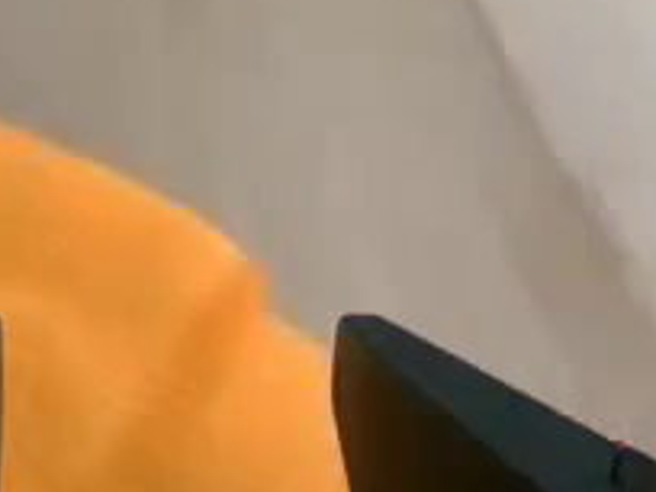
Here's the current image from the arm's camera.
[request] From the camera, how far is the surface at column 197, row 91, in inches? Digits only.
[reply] 8.7
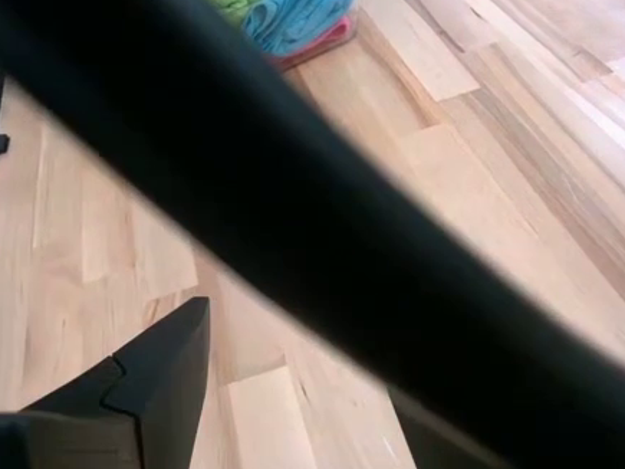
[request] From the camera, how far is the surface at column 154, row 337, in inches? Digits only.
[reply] 3.1
